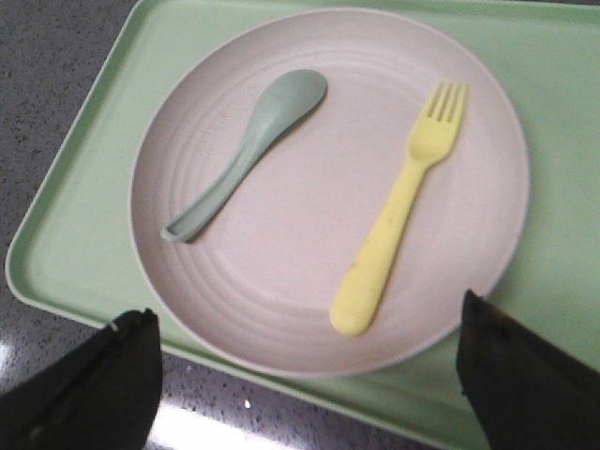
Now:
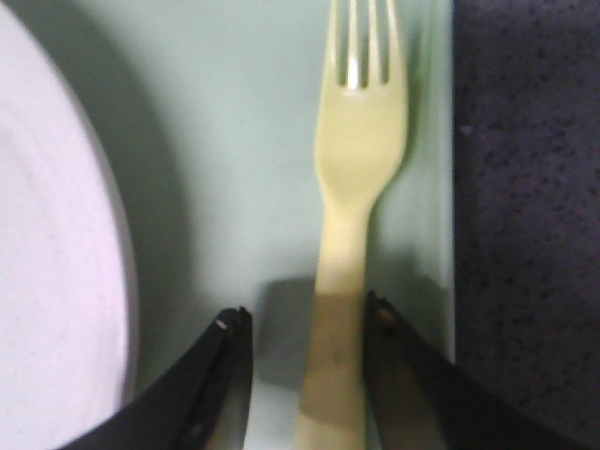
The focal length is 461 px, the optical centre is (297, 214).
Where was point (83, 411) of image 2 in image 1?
[451, 249]
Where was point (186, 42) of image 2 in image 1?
[535, 94]
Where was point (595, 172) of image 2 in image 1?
out of view
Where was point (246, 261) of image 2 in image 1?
[555, 198]
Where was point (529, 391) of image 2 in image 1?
out of view
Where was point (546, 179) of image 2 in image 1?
out of view
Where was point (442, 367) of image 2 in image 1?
on the gripper
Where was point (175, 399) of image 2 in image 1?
on the gripper
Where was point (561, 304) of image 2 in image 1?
out of view
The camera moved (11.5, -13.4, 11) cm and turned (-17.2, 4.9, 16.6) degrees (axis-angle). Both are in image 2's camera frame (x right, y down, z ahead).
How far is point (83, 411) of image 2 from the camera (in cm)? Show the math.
In image 1: (451, 249)
Lens distortion: small
With the camera's turn undone = (451, 249) rotated by (17.2, -4.9, -16.6) degrees = (397, 70)
Disparity in y = 70 - 411 = -341 px
Pixels from centre = 70 - 214 = -144 px
Depth = (focal length · move down - pixels from centre · move ahead) / disparity = (461 · (-13.4) - (-144) · 11) / (-341) = (-6177.4 - (-1584)) / (-341) = -4593.4 / (-341) = 13.5 cm
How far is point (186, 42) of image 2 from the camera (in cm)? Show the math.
In image 1: (535, 94)
Lens distortion: small
With the camera's turn undone = (535, 94) rotated by (17.2, -4.9, -16.6) degrees = (450, -131)
Disparity in x = 450 - 186 = 264 px
Pixels from centre = 450 - 297 = 153 px
Depth = (focal length · move right - pixels from centre · move ahead) / disparity = (461 · 11.5 - 153 · 11) / 264 = (5301.5 - 1683) / 264 = 3618.5 / 264 = 13.7 cm
